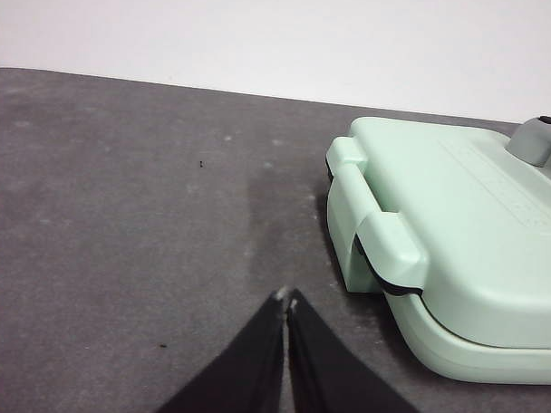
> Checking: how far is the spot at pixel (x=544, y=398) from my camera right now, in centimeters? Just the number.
25.1
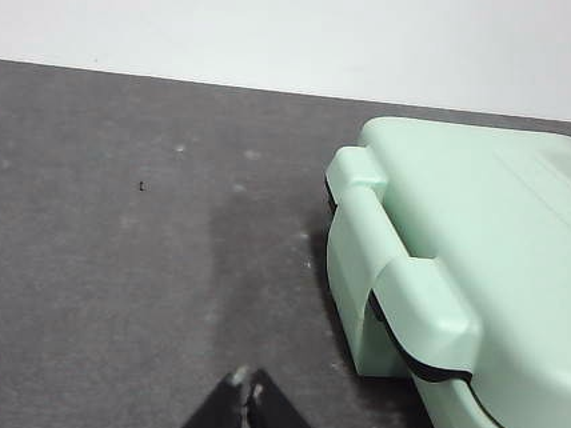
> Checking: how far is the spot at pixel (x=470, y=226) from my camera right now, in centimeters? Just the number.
28.3
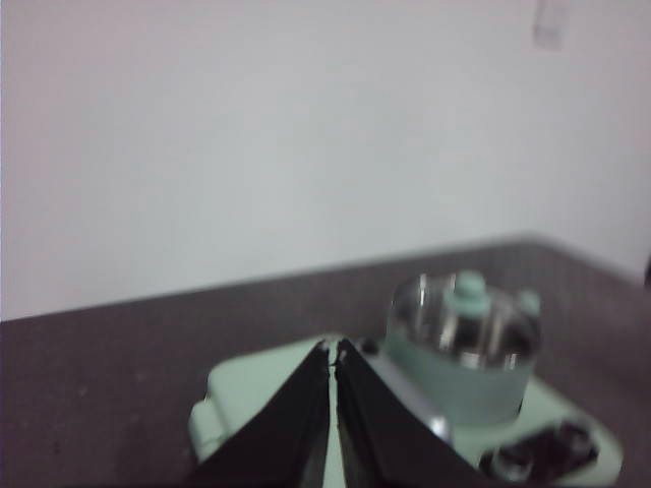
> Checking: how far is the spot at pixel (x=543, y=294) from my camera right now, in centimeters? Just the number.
86.9
